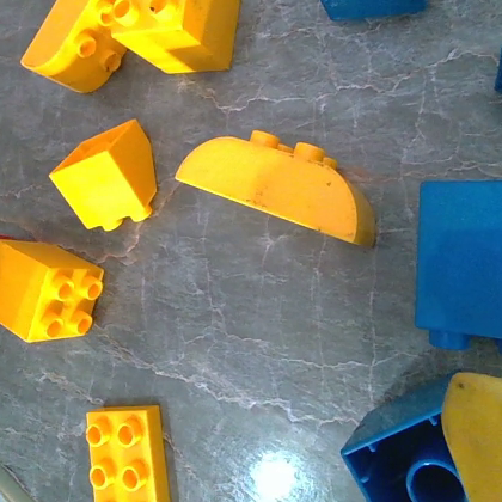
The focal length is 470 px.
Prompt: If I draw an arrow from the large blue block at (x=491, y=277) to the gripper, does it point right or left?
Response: Left.

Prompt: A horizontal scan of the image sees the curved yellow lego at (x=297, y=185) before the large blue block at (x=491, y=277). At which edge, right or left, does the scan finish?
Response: Right.

